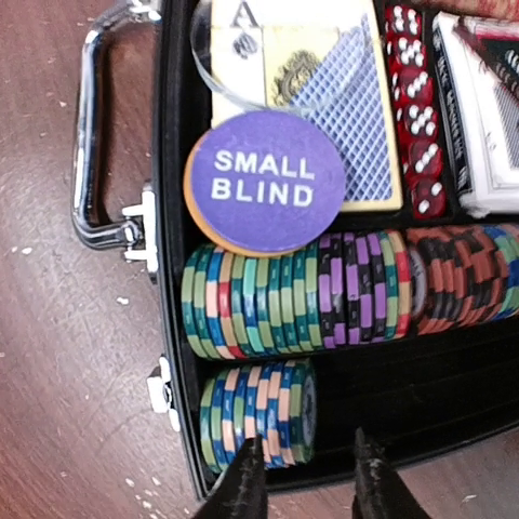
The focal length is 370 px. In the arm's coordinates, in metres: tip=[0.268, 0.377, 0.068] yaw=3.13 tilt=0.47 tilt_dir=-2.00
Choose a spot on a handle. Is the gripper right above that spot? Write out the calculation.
Handle: pixel (97, 235)
Spot straight below the gripper: (299, 430)
Gap right in the image ≈ -0.069 m
Gap up in the image ≈ 0.064 m
Image right, in the arm's axes = (cos(yaw), sin(yaw)) = (cos(3.13), sin(3.13)) = (-1.000, 0.012)
Image up, in the arm's axes = (-sin(yaw), cos(yaw)) = (-0.012, -1.000)
Move = gap right × image right + gap up × image up = -0.069 × (-1.000, 0.012) + 0.064 × (-0.012, -1.000) = (0.068, -0.065) m
New position = tip + move = (0.268, 0.377) + (0.068, -0.065) = (0.336, 0.312) m
Length of the move = √(0.068² + (-0.065)²) = 0.094 m
Lined up (within 0.02 m)? 0.094 ≥ 0.02, so no
